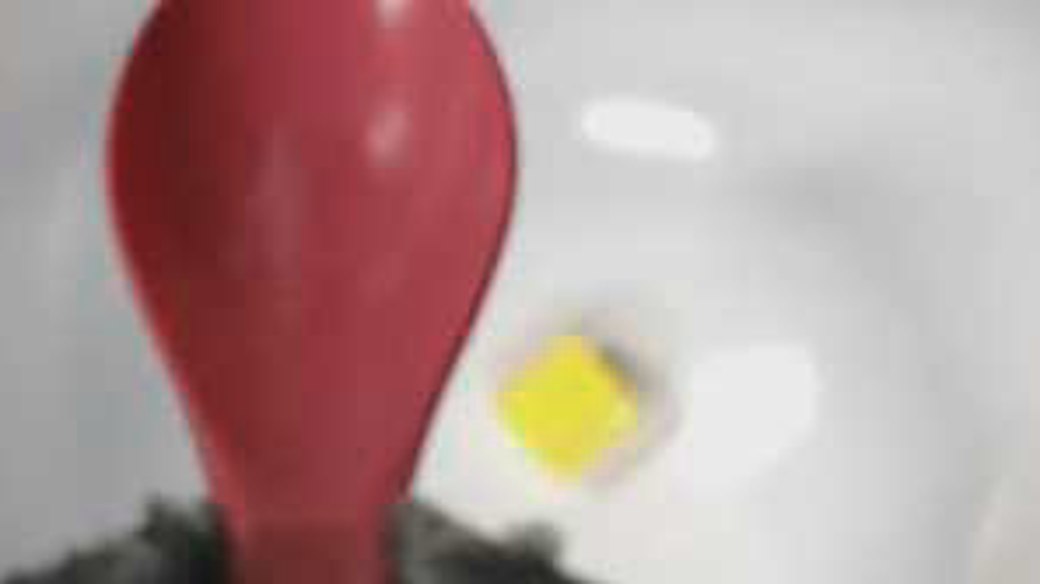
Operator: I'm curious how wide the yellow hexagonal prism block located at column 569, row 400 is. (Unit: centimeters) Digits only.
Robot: 1.8
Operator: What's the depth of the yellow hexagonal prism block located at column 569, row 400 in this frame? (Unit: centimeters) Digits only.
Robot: 29.4
